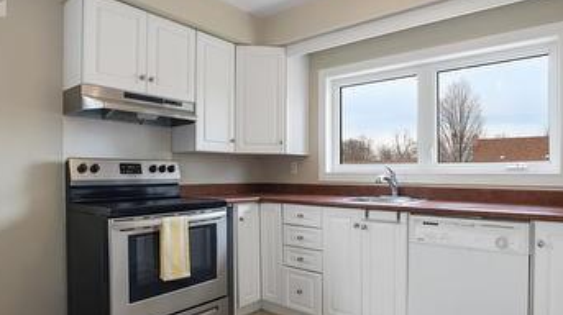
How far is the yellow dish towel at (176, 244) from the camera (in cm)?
211.7
